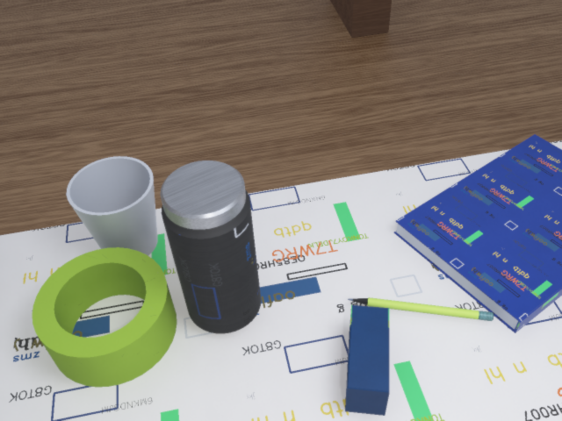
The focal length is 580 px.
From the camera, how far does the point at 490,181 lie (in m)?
0.604

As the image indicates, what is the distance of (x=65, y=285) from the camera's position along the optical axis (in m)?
0.496

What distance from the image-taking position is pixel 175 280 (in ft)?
1.813

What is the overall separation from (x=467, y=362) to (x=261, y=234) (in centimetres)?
23.1

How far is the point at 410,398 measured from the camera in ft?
1.508

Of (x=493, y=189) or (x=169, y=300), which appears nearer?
(x=169, y=300)

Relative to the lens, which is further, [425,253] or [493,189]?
[493,189]

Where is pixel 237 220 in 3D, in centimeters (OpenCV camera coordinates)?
(-3.2, 0.7, 42.0)

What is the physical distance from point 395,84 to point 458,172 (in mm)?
1268

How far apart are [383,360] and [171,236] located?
186 millimetres

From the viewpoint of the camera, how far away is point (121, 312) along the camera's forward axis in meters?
0.529

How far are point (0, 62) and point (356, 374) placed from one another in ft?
6.660

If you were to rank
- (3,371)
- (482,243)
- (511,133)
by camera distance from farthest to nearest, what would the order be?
(511,133)
(482,243)
(3,371)

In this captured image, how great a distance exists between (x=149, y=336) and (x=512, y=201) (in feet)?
1.237

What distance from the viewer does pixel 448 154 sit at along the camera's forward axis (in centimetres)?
159.8

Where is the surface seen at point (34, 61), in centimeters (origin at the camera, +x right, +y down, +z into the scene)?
(-87.2, -52.7, 203.7)

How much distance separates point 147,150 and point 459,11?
51.32 inches

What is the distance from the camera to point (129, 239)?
0.539 metres

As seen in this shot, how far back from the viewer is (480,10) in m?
2.165

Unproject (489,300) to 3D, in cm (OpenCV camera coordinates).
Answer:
(18.4, 8.0, 50.8)

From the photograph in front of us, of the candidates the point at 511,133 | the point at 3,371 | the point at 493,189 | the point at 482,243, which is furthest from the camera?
the point at 511,133

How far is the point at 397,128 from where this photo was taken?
5.540 ft
